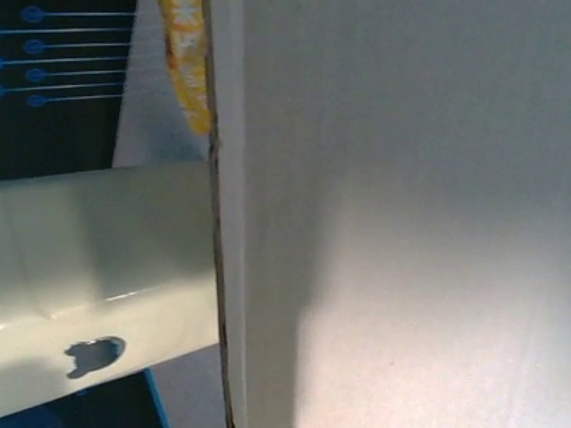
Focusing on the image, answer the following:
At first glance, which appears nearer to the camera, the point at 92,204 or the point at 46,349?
the point at 46,349

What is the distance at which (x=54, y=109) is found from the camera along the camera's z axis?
1.970 feet

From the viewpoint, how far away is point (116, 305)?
0.334 meters

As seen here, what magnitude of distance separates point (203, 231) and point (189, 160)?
0.073 m

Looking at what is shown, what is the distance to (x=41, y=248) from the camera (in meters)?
0.327

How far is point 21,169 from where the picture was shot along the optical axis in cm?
65.9

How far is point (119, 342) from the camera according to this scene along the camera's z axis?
35.7 cm

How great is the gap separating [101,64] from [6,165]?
7.26 inches

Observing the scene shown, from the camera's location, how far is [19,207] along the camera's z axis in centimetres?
34.0

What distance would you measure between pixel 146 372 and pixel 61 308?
505 millimetres

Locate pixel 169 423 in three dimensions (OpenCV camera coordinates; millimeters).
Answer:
(-153, 276, 700)

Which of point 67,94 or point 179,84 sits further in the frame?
point 67,94

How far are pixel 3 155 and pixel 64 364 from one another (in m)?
0.376

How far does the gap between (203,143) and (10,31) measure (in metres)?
0.228

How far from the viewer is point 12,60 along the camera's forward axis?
0.522 m

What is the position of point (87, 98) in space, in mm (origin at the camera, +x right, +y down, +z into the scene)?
(-218, -127, 607)

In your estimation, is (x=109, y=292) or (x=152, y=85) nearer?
(x=109, y=292)

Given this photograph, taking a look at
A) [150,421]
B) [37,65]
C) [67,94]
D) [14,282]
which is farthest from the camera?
[150,421]

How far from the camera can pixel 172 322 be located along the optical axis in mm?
372

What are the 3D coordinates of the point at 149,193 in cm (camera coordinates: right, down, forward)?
(-9.5, -1.4, 38.4)

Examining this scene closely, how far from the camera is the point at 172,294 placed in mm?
355

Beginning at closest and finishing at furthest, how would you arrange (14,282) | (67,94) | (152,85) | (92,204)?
1. (14,282)
2. (92,204)
3. (152,85)
4. (67,94)

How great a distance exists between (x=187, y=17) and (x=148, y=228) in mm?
133
